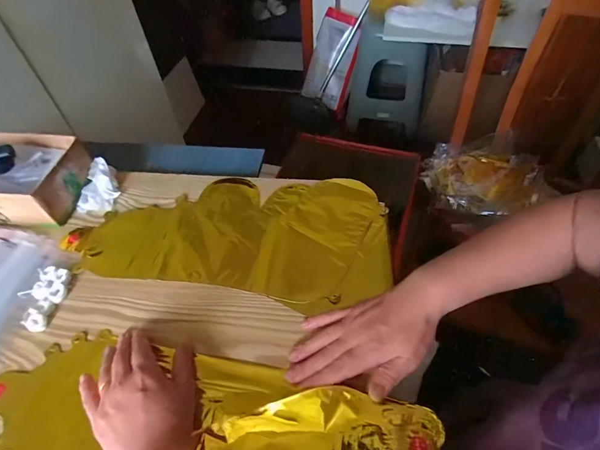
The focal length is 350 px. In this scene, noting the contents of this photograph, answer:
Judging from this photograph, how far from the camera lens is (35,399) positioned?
0.374 m

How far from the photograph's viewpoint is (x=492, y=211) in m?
0.783

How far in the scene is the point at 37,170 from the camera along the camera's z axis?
53.5 cm

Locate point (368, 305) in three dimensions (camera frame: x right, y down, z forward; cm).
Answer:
(7.4, 8.6, 37.4)

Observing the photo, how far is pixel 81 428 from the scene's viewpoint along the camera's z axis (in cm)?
35.5

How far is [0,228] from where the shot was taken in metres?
0.524

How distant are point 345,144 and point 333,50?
4.357 ft

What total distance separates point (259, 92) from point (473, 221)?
1701 millimetres

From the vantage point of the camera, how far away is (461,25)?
5.075ft

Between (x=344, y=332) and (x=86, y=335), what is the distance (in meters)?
0.300

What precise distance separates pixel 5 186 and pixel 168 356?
1.176ft

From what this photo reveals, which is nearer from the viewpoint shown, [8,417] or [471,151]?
[8,417]

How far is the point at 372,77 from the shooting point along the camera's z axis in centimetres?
179.8

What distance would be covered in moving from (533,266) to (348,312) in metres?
0.201

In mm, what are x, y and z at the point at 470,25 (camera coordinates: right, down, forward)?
(757, -887, 1540)

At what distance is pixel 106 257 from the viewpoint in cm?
48.6

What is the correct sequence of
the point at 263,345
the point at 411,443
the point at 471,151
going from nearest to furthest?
the point at 411,443
the point at 263,345
the point at 471,151

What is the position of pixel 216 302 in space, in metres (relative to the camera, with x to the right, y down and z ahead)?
(-0.102, 0.095, 0.433)

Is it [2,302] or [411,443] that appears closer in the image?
[411,443]

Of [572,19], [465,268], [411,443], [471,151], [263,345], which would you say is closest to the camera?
[411,443]

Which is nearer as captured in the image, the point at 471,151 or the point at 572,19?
the point at 572,19

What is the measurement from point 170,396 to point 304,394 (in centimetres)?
12.5

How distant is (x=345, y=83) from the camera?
187.0 cm
